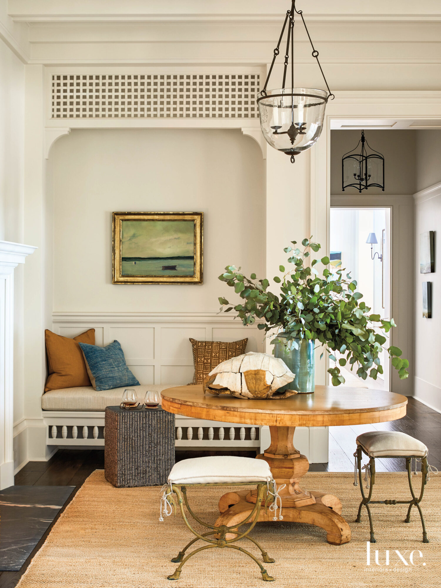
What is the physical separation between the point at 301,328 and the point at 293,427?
0.57 m

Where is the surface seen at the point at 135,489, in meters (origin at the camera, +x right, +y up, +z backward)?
(-0.54, -1.23, -3.39)

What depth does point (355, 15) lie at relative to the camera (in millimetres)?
3613

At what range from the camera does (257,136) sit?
413cm

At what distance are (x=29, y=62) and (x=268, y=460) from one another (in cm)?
333

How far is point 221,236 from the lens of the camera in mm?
4598

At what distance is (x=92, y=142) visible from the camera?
4582 millimetres

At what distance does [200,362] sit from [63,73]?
247 centimetres

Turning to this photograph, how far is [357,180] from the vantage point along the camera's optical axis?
6.38 m

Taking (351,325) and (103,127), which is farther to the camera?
(103,127)

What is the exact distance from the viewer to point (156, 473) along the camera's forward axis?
11.3 ft

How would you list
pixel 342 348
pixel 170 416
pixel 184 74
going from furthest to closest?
pixel 184 74, pixel 170 416, pixel 342 348

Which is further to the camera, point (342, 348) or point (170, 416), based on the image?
point (170, 416)

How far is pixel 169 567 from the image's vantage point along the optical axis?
7.72ft

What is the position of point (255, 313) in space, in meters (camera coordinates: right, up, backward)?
(0.16, -0.09, -2.56)

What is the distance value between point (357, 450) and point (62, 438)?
2351 millimetres

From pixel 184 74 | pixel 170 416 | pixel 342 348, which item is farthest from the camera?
pixel 184 74

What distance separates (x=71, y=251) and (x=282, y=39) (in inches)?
93.6

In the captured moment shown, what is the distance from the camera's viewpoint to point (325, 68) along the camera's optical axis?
158 inches

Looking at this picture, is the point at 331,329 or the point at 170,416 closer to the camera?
the point at 331,329

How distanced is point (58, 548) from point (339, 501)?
1424 millimetres

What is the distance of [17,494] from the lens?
10.8ft

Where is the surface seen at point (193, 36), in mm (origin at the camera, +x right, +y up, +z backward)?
(-198, 1878, -3918)
